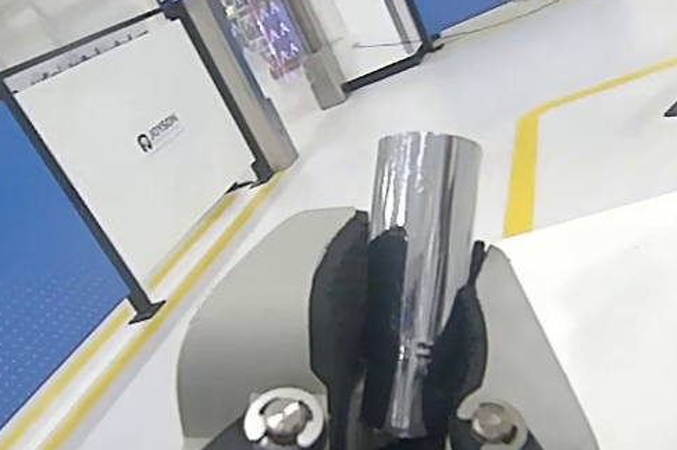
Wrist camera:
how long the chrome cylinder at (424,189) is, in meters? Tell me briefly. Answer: The estimate for the length of the chrome cylinder at (424,189) is 0.051 m.
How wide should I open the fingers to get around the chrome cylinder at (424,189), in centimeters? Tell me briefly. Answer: The span of the chrome cylinder at (424,189) from edge to edge is 1.5 cm.
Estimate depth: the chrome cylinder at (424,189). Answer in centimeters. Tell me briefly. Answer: The chrome cylinder at (424,189) appears at a camera distance of 11.2 cm.
